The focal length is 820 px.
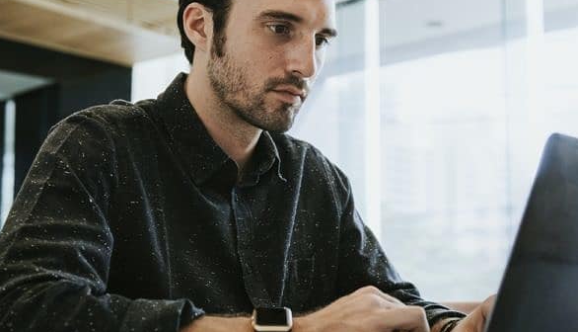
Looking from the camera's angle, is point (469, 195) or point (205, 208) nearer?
point (205, 208)

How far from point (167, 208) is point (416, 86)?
4.51 meters

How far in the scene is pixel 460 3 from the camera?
5592 millimetres

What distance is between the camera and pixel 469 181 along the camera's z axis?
5.35 metres

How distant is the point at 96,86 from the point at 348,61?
1892 mm

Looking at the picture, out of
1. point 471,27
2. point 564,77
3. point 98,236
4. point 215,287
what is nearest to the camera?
point 98,236

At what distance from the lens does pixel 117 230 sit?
128cm

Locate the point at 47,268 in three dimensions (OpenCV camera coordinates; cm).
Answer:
(-31, 13, 103)

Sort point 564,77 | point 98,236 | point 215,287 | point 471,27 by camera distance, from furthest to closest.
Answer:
point 471,27 → point 564,77 → point 215,287 → point 98,236

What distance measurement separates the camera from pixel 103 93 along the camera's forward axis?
606 cm

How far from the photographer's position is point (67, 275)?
1032 mm

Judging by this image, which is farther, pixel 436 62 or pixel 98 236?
pixel 436 62

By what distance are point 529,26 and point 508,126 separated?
0.64 metres

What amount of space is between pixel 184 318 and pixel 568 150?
0.47m

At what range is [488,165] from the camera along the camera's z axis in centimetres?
526

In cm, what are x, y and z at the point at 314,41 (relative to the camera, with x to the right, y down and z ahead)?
(4, -22, 144)

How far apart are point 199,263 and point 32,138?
451 centimetres

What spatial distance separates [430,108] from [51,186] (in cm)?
468

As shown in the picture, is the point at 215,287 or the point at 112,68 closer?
the point at 215,287

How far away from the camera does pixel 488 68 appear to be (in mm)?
5330

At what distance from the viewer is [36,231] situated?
3.48ft

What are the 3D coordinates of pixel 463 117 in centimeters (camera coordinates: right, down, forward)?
(114, -32, 541)

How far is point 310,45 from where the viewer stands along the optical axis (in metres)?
1.43
